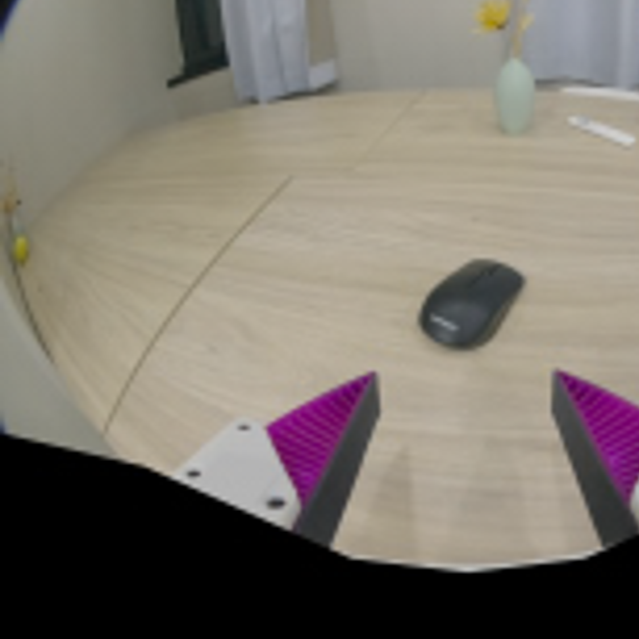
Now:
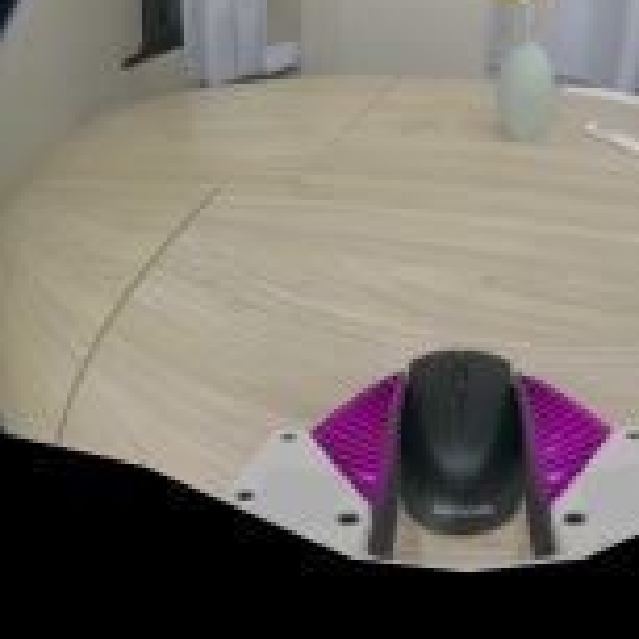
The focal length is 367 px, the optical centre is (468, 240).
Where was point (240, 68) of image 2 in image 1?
[286, 86]
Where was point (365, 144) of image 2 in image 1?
[399, 143]
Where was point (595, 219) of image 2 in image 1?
[559, 183]
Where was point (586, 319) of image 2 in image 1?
[537, 238]
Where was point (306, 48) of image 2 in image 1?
[344, 67]
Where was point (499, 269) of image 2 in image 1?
[484, 213]
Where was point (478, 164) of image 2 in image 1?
[480, 152]
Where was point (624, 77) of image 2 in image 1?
[622, 75]
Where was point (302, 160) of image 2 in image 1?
[354, 156]
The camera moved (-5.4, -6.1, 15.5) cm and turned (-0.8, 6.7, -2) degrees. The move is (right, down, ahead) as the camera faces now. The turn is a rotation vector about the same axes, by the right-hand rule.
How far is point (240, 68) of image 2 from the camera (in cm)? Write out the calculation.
Same point in image 1: (286, 86)
Lens distortion: too large to triangulate
Depth by eye ~ 90.0 cm
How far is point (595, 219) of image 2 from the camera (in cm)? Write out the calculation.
Same point in image 1: (559, 183)
Lens distortion: small
Corrected for the turn = (559, 183) rotated by (0.8, -6.7, 2) degrees = (517, 181)
Disparity in x = 517 - 595 = -78 px
Pixels from centre = 517 - 468 = 49 px
Depth = (focal length * move right - pixels from centre * move ahead) / disparity = (367 * (-5.4) - 49 * 15.5) / (-78) = (-1981.8 - 759.5) / (-78) = -2741.3 / (-78) = 35.1 cm
